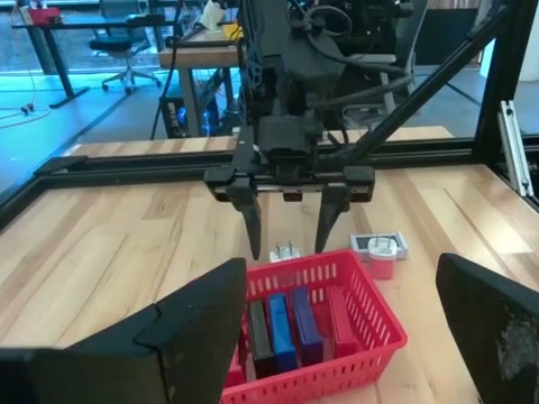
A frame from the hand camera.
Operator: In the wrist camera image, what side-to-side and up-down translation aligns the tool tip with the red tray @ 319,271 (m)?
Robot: Left 0.005 m, then down 0.119 m.
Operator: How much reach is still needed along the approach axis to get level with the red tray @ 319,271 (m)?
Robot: 0.203 m.
